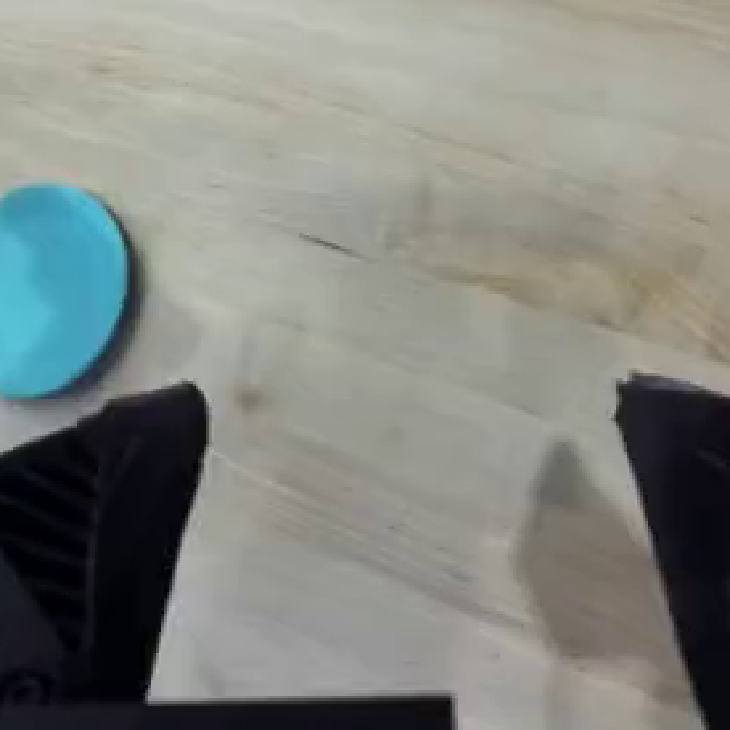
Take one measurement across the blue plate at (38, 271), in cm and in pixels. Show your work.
Real size ≈ 11.4 cm
Edge pixels: (37, 186), (37, 395)
Size in the image = 395 − 186 = 209 px
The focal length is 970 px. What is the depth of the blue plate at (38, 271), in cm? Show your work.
Distance from the camera = focal length × real size / size in the image = 970 × 11.4 / 209 = 52.9 cm
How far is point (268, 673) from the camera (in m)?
0.439
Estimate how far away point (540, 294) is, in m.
0.431
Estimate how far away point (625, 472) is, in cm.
40.7
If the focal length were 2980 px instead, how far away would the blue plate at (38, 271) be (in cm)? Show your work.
Distance from the camera = focal length × real size / size in the image = 2980 × 11.4 / 209 = 162.5 cm
